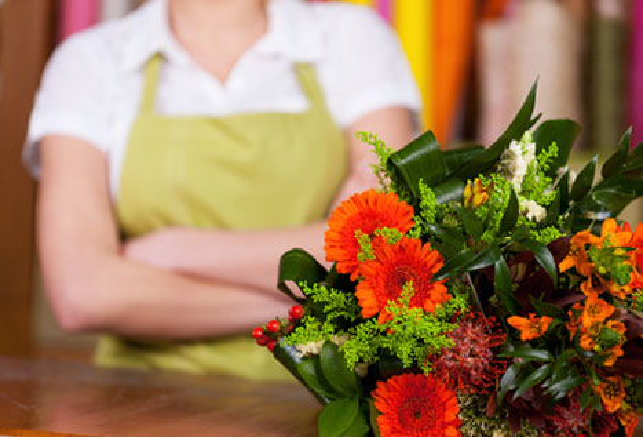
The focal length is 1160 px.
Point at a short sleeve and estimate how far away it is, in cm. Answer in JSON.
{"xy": [69, 99], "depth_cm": 145.2}
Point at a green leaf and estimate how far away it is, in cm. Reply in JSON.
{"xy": [501, 141], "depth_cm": 97.5}
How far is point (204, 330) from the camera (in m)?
1.381
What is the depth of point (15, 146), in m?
1.906
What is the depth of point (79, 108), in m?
1.445
